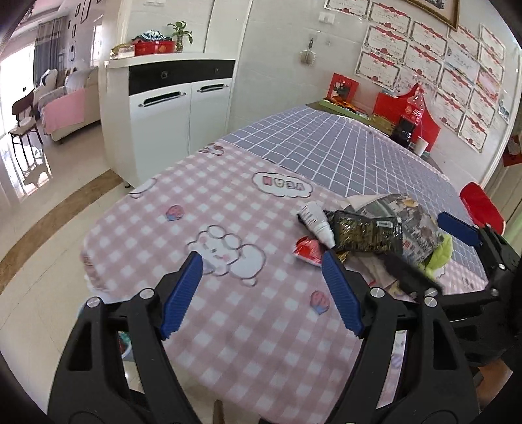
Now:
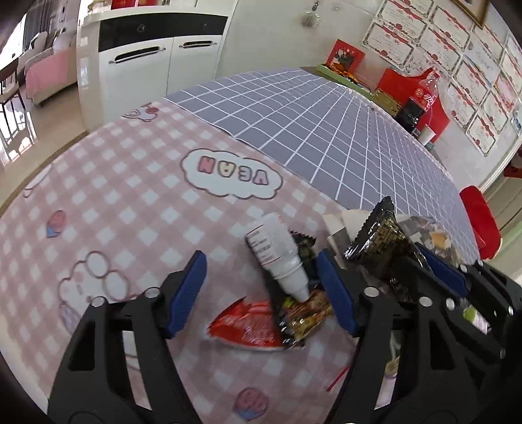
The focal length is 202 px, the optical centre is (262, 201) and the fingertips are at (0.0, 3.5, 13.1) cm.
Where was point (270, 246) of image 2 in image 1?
[312, 214]
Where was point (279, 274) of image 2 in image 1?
[317, 230]
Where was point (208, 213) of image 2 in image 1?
[276, 204]
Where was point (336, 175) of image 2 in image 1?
[344, 183]
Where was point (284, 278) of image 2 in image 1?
[319, 231]
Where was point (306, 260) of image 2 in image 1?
[331, 223]
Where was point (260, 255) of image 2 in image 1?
[307, 221]
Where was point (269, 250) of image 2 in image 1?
[311, 216]
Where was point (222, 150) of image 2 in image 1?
[273, 172]
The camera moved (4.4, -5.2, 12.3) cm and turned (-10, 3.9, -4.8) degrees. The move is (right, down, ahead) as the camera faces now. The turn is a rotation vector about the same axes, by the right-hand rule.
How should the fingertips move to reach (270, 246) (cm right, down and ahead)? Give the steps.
Same point in image 1: (312, 214)
Lens distortion: small
Without the rotation = (312, 214) rotated by (10, -3.9, 4.8) degrees = (298, 182)
Parallax in y = 182 - 246 = -64 px
Pixels from centre = 182 - 201 = -19 px
Depth = (focal length * move down - pixels from centre * move ahead) / parallax = (202 * (-5.2) - (-19) * 12.3) / (-64) = (-1050.4 - (-233.7)) / (-64) = -816.7 / (-64) = 12.8 cm
Right of the camera = (x - centre x) * depth / focal length = (270 - 262) * 12.8 / 202 = 0.5 cm
Down from the camera = (y - centre y) * depth / focal length = (246 - 201) * 12.8 / 202 = 2.9 cm
From the fingertips = (right, down, depth) - fingertips = (0.5, 2.9, 12.8) - (0.0, 3.5, 13.1) = (0.5, -0.6, -0.3) cm
Would closing now pinch that exact spot? yes
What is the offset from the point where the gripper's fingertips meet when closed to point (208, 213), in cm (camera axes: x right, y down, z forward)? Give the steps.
Same point in image 1: (276, 204)
Lens distortion: small
Without the rotation = (276, 204) rotated by (10, -3.9, 4.8) degrees = (263, 169)
Parallax in x = 263 - 208 = 55 px
Pixels from centre = 263 - 262 = 1 px
Depth = (focal length * move right - pixels from centre * move ahead) / parallax = (202 * 4.4 - 1 * 12.3) / 55 = (888.8 - 12.3) / 55 = 876.5 / 55 = 15.9 cm
Right of the camera: about -4.4 cm
Down from the camera: about 1.0 cm
From the fingertips = (right, down, depth) - fingertips = (-4.4, 1.0, 15.9) - (0.0, 3.5, 13.1) = (-4.4, -2.5, 2.8) cm
Would closing now pinch that exact spot? no
